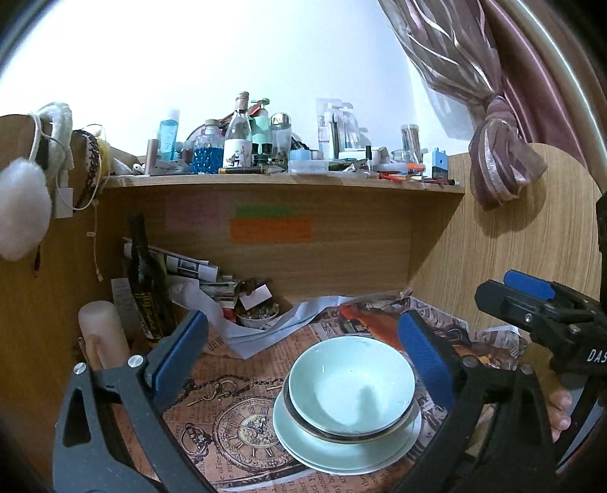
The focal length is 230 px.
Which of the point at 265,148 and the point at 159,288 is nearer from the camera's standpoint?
the point at 159,288

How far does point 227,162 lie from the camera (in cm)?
36.6

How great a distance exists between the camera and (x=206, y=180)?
0.334m

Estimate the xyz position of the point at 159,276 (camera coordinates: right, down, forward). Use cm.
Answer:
(-24.4, 5.7, 34.0)

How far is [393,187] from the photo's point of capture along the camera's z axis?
1.311 ft

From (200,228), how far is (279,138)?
0.288 metres

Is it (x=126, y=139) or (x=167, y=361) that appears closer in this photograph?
(x=167, y=361)

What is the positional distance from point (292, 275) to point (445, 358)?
0.552 meters

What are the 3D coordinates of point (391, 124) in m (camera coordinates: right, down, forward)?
(0.273, -0.367, 0.618)

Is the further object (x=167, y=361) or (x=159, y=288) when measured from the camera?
(x=159, y=288)

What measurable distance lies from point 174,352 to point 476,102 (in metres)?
0.596

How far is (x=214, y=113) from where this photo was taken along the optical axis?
506 mm

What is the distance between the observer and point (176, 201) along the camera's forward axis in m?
0.515

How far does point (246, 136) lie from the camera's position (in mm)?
373

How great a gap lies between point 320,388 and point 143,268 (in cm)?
32.8

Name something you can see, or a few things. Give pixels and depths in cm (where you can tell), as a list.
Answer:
- pale green plate (341, 451)
- dark wine bottle (145, 281): 31.9 cm
- cream cylinder (100, 333)
- cluttered shelf (265, 180): 35.2 cm
- small dish (258, 315): 51.0 cm
- pale green bowl (350, 383): 26.5 cm

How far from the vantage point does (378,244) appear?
653 mm

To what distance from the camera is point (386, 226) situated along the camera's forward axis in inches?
25.58
